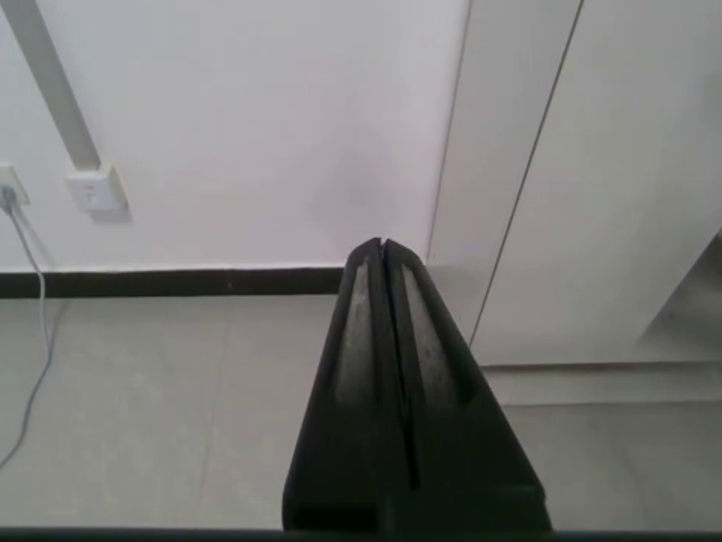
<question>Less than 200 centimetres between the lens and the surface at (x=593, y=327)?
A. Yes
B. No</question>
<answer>A. Yes</answer>
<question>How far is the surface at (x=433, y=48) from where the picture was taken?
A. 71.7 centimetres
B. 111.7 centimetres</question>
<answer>A. 71.7 centimetres</answer>
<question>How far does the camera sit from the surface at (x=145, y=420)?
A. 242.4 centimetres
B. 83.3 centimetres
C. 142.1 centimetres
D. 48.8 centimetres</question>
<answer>B. 83.3 centimetres</answer>
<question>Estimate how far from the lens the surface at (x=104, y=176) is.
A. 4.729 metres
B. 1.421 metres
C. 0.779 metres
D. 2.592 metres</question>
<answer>C. 0.779 metres</answer>
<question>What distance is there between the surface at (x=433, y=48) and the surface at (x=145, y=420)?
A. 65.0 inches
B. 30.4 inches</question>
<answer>B. 30.4 inches</answer>
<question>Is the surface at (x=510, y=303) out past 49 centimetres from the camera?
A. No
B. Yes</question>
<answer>B. Yes</answer>
